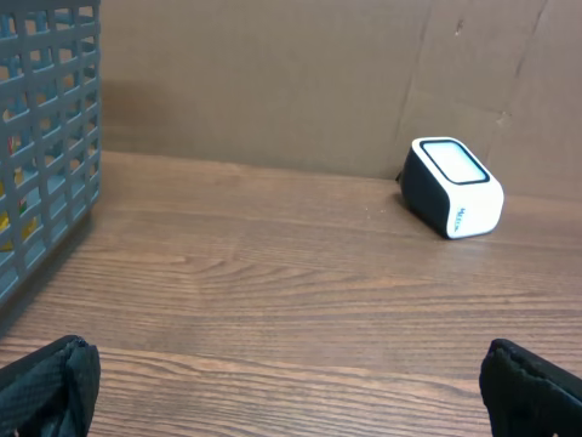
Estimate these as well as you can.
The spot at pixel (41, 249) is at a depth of 12 inches.
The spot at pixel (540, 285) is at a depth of 17 inches.
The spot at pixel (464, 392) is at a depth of 12 inches.
